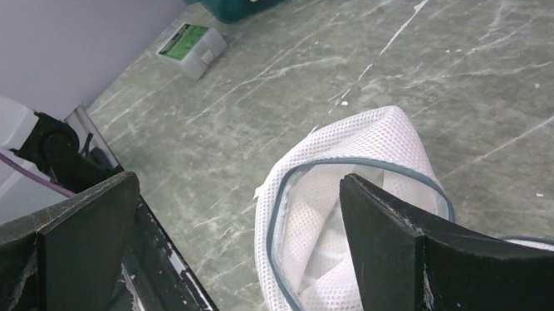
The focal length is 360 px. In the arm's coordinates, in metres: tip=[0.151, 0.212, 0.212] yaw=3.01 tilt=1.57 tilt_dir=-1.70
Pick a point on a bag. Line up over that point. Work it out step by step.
Bag: pixel (367, 145)
Spot straight below the gripper: (375, 302)
Offset right in the picture ≈ 0.035 m (measured in the arm's xy plane; from this camera angle, the point appears left of the landing spot)
Offset up in the picture ≈ 0.090 m
Picture right, in the arm's axes = (cos(yaw), sin(yaw)) = (cos(3.01), sin(3.01)) = (-0.991, 0.131)
Picture up, in the arm's axes = (-sin(yaw), cos(yaw)) = (-0.131, -0.991)
Move = offset right · picture right + offset up · picture up = 0.035 · (-0.991, 0.131) + 0.090 · (-0.131, -0.991) = (-0.046, -0.085) m
Goal = tip + move = (0.151, 0.212) + (-0.046, -0.085) = (0.105, 0.127) m
Distance to move = √((-0.046)² + (-0.085)²) = 0.097 m
Lined up before moving (within 0.02 m)? 0.097 ≥ 0.02, so no
